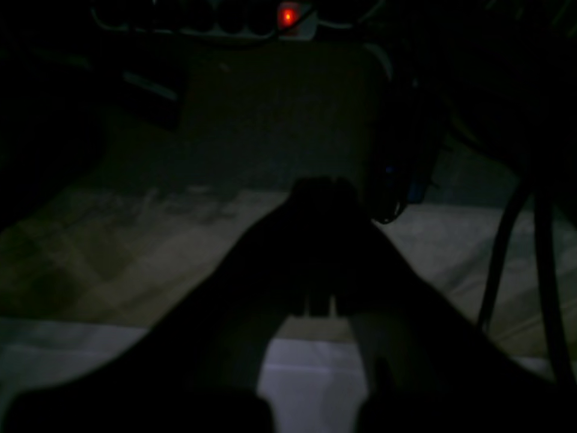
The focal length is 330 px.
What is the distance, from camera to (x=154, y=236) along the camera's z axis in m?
0.815

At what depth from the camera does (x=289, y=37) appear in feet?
1.422

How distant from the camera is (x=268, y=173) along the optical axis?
66.0 cm

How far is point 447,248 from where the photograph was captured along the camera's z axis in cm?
76.0

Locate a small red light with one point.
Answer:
(286, 15)

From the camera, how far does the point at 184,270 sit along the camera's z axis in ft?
2.898

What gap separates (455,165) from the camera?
24.70 inches

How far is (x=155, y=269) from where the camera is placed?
89.5 cm

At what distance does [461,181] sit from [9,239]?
1.113 m

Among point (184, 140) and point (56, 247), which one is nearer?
point (184, 140)

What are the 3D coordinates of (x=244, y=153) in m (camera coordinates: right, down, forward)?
(-0.084, -0.121, 0.640)

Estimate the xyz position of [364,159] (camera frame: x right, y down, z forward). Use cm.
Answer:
(14.4, -10.8, 60.8)

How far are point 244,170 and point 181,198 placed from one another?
0.549ft

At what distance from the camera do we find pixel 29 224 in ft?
2.785

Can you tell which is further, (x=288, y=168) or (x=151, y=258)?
(x=151, y=258)

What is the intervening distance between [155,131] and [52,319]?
2.867 feet

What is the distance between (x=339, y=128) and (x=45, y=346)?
1.110 meters

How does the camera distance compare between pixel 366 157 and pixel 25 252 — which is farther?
pixel 25 252
